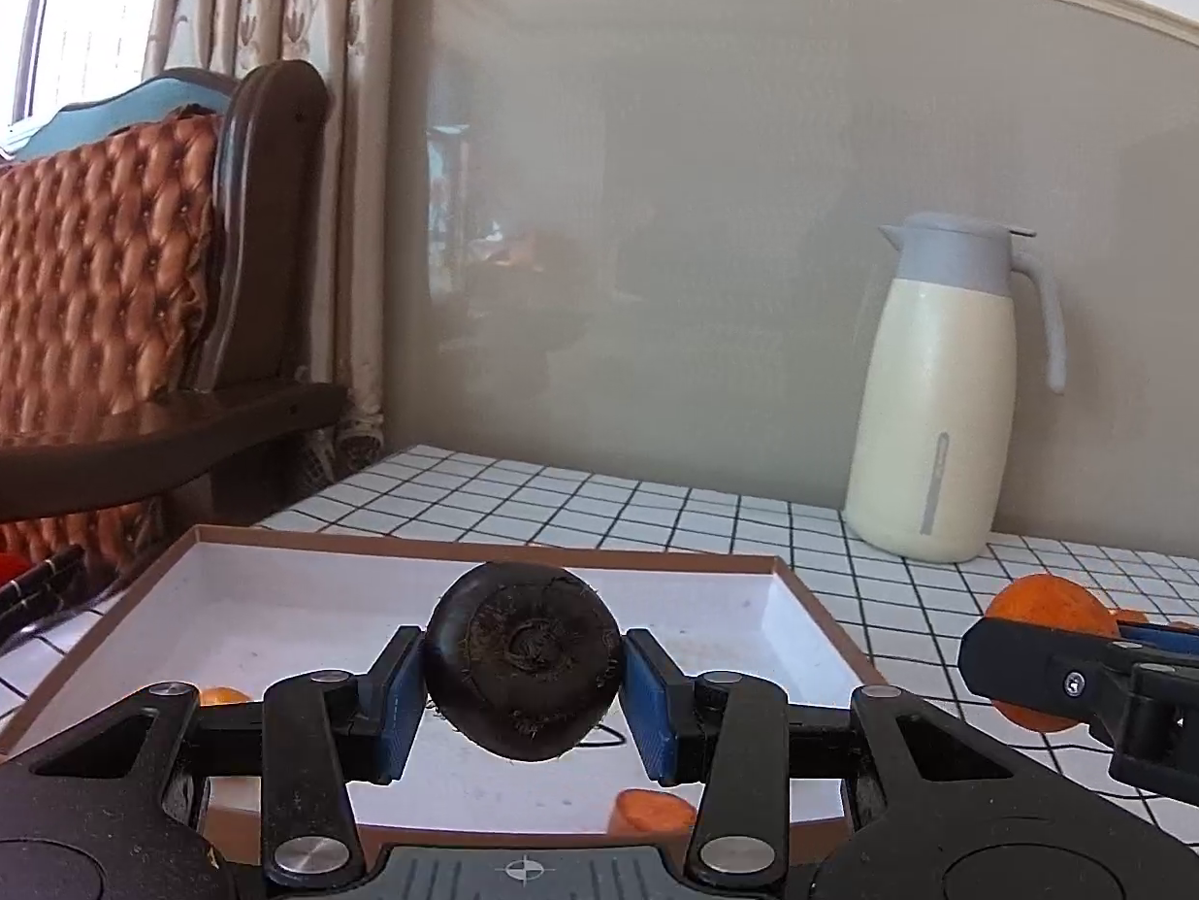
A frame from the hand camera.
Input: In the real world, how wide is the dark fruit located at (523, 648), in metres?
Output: Probably around 0.039 m.
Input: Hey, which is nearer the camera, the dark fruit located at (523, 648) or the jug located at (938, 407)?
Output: The dark fruit sits closer.
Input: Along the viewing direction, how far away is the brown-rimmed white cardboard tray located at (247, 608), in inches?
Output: I'd estimate 14.7 in.
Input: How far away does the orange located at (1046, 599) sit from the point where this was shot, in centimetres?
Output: It's 14.5 cm away.
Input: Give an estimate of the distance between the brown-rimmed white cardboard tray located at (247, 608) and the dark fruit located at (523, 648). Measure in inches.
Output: ~11.3 in
